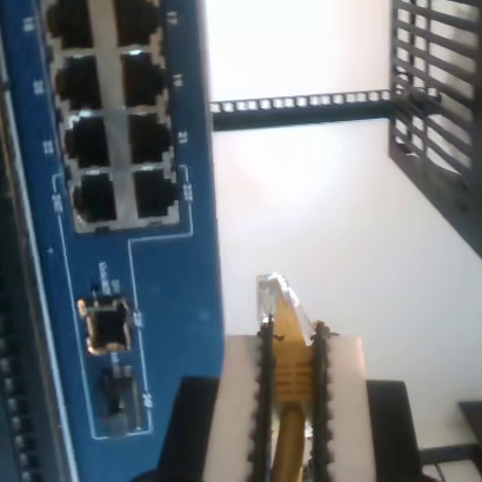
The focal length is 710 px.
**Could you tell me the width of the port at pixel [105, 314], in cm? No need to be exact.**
Around 1 cm across.

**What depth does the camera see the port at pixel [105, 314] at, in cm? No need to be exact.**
19 cm or so.

